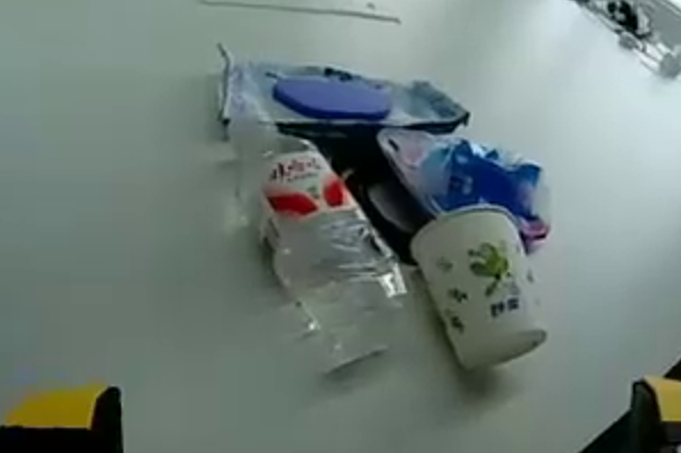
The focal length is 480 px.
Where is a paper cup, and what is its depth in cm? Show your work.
Position in the image: (469, 257)
Edge pixels: (434, 306), (529, 264)
Size in the image = √((529 - 434)² + (306 - 264)²) = 104 px
Actual size ≈ 6.0 cm
Depth = focal length × actual size / size in the image = 480 × 6.0 / 104 = 27.7 cm
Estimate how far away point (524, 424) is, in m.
0.250
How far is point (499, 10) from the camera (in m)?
0.971
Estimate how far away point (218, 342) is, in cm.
23.2
